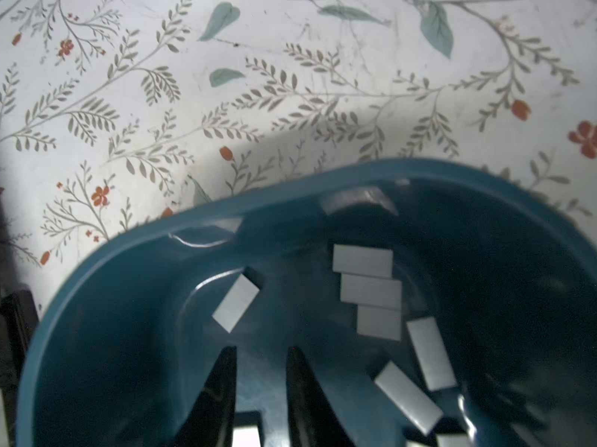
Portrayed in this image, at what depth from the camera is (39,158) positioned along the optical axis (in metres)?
0.147

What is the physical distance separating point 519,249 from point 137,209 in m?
0.171

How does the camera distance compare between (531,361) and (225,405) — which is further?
(531,361)

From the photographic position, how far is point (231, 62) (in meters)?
0.153

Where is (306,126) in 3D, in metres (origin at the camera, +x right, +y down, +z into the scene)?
(0.003, -0.053, 0.146)

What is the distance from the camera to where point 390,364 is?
122mm

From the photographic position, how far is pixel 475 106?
14.6 cm

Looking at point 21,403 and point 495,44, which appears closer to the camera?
point 21,403

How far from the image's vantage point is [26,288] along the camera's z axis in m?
0.135

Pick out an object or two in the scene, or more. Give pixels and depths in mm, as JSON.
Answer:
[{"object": "staple strip", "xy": [235, 304], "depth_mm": 125}, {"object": "blue tray", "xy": [111, 279], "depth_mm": 80}]

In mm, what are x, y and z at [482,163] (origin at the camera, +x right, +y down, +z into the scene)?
(91, -29, 142)

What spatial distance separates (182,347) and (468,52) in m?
0.213

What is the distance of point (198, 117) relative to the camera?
148 mm

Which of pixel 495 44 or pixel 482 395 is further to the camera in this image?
pixel 495 44

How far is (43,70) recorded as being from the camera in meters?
0.155

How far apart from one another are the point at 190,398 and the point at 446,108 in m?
0.194

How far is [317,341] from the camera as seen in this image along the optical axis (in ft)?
0.416
